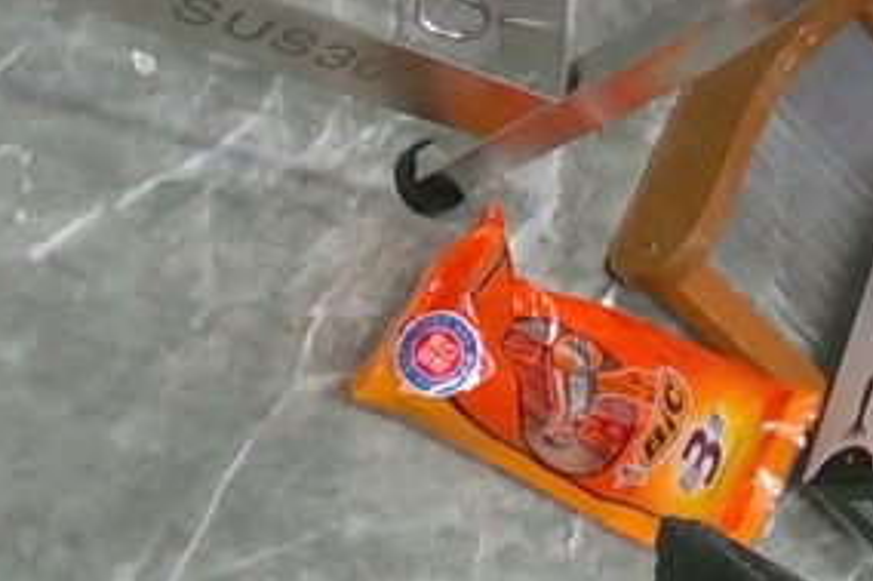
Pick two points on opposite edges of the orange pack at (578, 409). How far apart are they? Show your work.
True size ≈ 6.3 cm
Opposite edges: (538, 491), (626, 315)
Apparent size = √((626 - 538)² + (491 - 315)²) = 197 px
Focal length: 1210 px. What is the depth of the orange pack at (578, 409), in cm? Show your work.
Distance = focal length × true size / apparent size = 1210 × 6.3 / 197 = 38.7 cm
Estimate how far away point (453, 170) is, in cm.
36.9
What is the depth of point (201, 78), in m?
0.347
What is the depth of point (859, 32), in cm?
49.4
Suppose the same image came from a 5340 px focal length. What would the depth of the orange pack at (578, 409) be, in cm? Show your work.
Distance = focal length × true size / apparent size = 5340 × 6.3 / 197 = 170.8 cm
